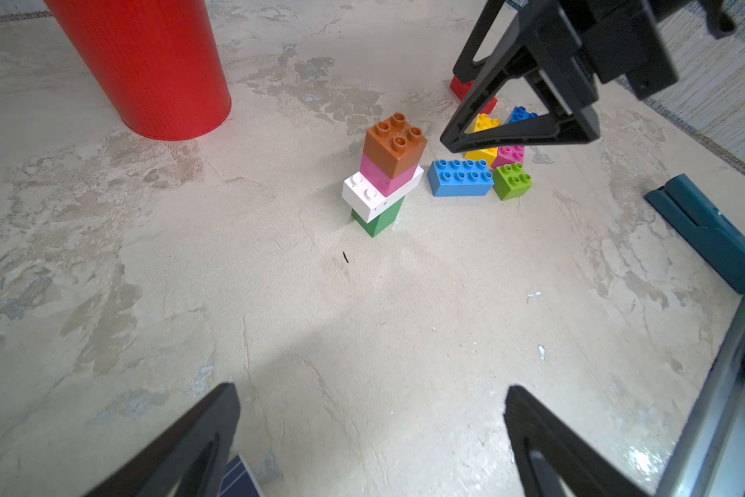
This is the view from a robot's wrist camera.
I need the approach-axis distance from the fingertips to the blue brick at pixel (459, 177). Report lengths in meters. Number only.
0.224

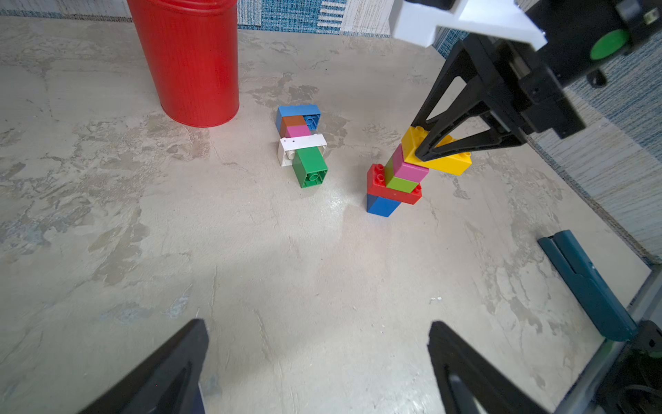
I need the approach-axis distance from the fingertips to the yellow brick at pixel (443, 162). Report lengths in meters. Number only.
0.168

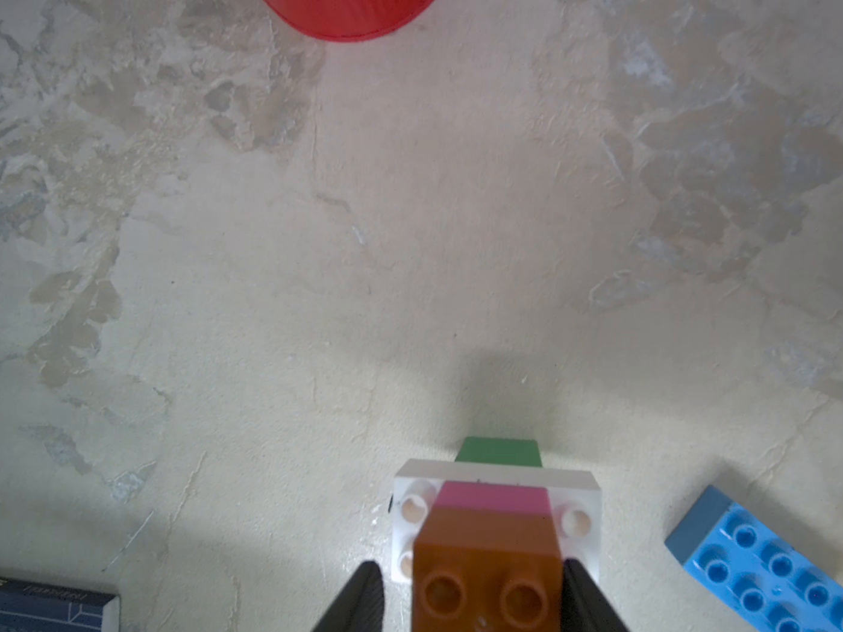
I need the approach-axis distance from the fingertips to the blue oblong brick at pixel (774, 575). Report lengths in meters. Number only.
0.041

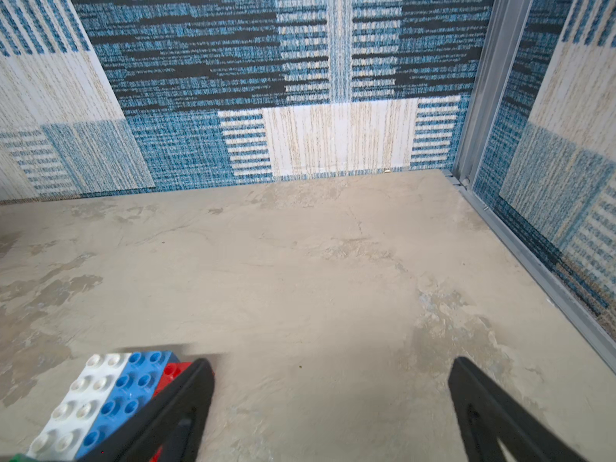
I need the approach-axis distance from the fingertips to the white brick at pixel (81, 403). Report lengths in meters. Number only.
0.051

